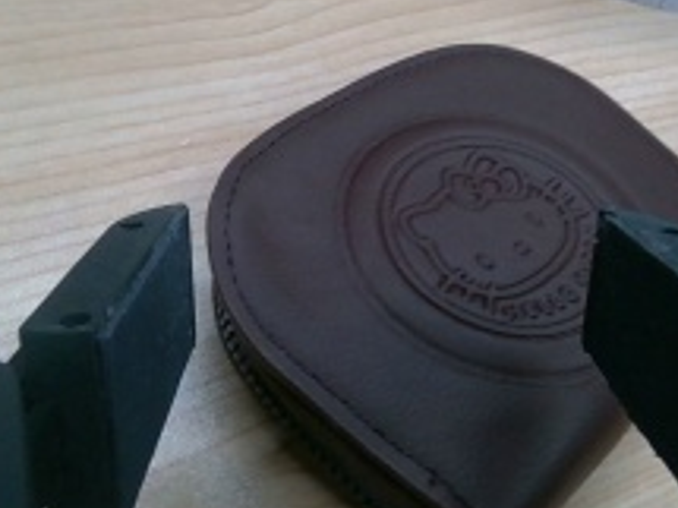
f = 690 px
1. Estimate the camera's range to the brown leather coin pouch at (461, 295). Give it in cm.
about 12.5 centimetres
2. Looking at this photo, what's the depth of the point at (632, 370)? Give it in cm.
about 9.0 centimetres
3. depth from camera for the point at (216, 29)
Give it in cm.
about 19.5 centimetres
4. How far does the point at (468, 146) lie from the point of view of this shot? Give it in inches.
about 5.7 inches
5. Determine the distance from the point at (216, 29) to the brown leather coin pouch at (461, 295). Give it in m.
about 0.116 metres
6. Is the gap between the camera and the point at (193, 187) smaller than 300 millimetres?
yes
